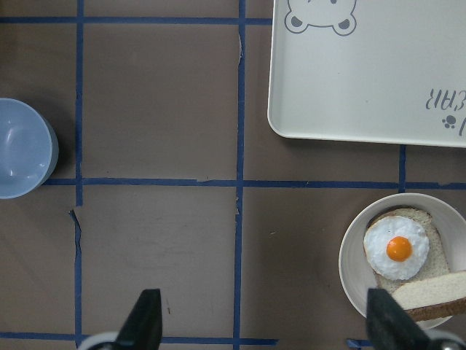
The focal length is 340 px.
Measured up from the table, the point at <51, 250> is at 0.0in.
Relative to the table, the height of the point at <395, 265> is 1.2in.
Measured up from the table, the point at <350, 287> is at 0.8in.
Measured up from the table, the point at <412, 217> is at 0.7in.
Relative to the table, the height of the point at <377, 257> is 1.1in.
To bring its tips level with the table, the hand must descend 13.6in.
